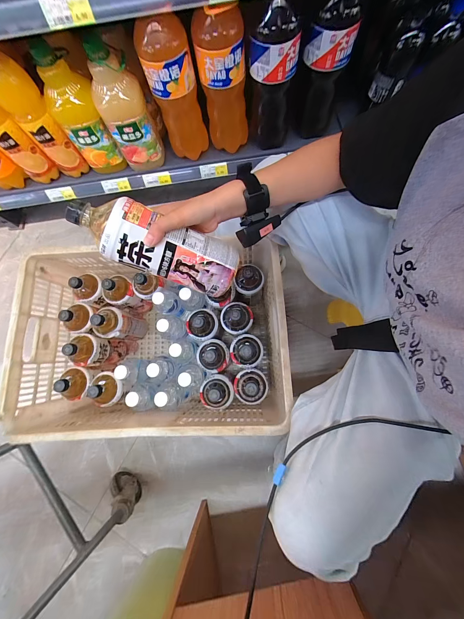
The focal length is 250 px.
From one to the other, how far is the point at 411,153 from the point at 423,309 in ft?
0.620

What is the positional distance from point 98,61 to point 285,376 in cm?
75.5

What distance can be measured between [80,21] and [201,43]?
0.213 meters

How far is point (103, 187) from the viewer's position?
30.88 inches

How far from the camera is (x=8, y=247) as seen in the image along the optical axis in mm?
962

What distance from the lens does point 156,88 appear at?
1.794ft

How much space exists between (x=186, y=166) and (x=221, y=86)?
0.795 feet

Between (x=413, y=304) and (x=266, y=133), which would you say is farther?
(x=266, y=133)

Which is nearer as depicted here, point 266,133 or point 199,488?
point 266,133

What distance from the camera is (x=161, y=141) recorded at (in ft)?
2.485

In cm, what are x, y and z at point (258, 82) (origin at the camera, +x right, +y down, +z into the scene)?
(6.2, -51.2, 54.0)

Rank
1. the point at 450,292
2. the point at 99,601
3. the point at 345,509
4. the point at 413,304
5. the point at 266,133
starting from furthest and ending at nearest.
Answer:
the point at 99,601 → the point at 266,133 → the point at 345,509 → the point at 413,304 → the point at 450,292

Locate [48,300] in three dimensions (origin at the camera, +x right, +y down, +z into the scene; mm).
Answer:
(-478, -26, 668)

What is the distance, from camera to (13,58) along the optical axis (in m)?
0.525

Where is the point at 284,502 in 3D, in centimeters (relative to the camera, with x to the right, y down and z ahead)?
(6.8, 24.2, 33.0)

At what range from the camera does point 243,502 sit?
0.761 metres

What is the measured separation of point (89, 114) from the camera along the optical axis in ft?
2.072

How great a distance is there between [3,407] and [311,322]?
81.8cm

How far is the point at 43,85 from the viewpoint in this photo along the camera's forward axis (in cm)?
55.8

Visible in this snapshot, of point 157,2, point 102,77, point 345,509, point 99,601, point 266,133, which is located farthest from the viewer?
point 99,601

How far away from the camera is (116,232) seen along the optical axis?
29.9cm

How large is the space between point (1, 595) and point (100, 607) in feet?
0.921

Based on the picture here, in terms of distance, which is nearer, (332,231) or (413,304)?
(413,304)
